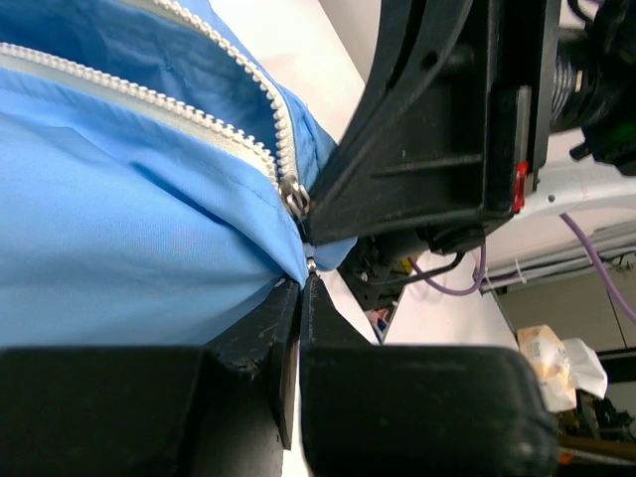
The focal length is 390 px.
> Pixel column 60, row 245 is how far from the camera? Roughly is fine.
104mm
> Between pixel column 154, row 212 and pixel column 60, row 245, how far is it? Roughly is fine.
26mm
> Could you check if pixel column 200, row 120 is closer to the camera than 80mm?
no
